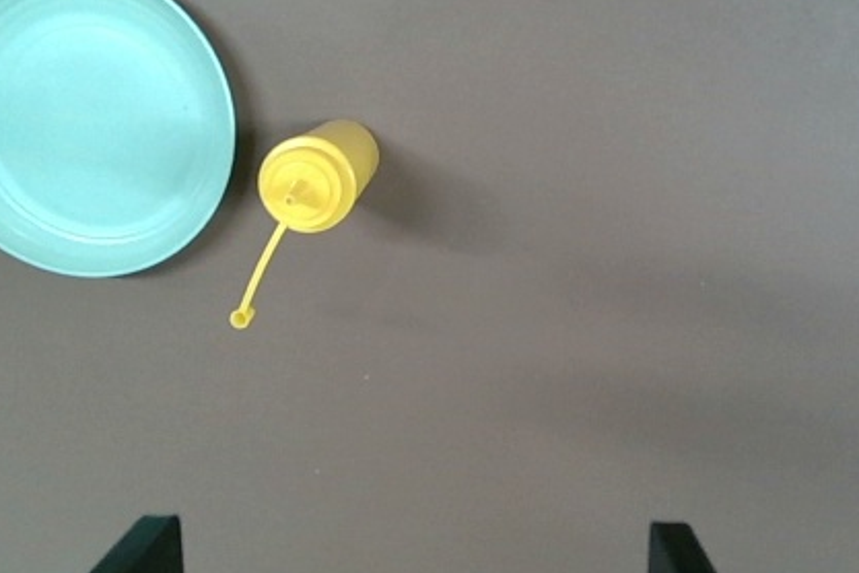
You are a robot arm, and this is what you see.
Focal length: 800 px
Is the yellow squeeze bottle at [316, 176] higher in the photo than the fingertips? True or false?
true
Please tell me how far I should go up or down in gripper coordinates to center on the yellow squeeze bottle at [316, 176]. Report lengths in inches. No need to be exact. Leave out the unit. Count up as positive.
3
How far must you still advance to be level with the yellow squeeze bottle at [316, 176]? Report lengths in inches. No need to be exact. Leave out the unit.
9
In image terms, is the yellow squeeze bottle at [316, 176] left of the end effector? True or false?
true
